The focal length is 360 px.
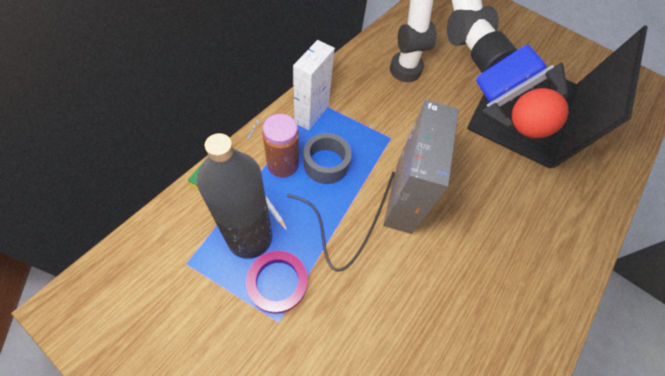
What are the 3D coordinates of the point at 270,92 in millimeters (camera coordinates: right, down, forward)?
(-236, -363, 1343)

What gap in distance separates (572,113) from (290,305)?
0.82 m

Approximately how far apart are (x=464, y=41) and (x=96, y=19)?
72.0 cm

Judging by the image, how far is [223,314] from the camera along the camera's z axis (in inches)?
24.58

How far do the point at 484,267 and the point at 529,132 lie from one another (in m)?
0.29

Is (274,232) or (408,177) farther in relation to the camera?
(274,232)

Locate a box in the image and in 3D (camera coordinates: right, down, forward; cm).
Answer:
[423, 167], at (14.3, -3.3, 56.1)

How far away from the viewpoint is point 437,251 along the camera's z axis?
71.4 centimetres

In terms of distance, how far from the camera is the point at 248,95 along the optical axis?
1247 mm

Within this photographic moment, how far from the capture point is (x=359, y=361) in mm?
606

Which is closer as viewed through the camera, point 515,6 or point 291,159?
point 291,159

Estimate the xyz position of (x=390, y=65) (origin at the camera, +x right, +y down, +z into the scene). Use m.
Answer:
(0.154, -0.323, 0.933)

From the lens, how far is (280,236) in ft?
2.30

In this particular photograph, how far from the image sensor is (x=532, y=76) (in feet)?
1.88

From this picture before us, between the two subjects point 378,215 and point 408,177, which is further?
point 378,215

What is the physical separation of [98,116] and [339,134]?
0.56 m

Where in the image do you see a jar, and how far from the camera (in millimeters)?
(281, 145), 661 millimeters

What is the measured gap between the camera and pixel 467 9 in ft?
2.20

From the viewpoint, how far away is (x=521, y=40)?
41.66 inches
